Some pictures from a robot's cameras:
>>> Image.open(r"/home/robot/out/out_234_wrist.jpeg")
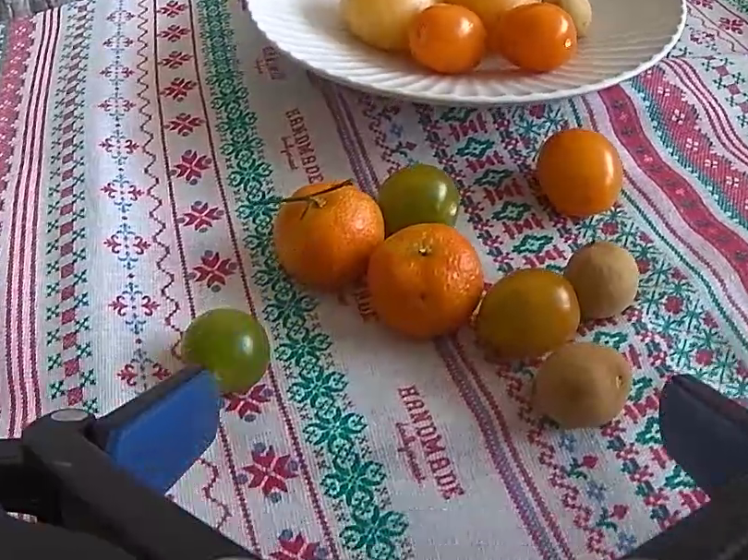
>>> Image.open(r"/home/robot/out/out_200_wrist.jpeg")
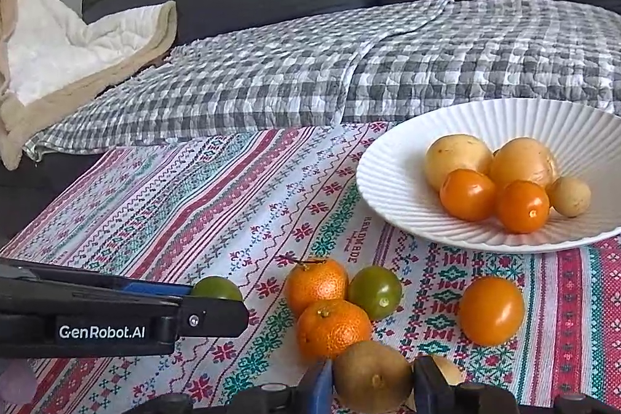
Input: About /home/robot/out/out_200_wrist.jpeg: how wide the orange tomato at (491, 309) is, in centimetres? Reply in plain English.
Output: I'd say 3.4 centimetres.
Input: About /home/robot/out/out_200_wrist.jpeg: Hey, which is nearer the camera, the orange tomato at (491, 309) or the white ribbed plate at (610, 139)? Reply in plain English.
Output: The orange tomato is closest.
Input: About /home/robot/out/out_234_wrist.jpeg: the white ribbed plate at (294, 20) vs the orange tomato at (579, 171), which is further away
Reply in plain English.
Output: The white ribbed plate.
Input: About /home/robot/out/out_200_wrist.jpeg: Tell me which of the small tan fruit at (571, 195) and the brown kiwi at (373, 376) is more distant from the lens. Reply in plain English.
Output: The small tan fruit, I'd say.
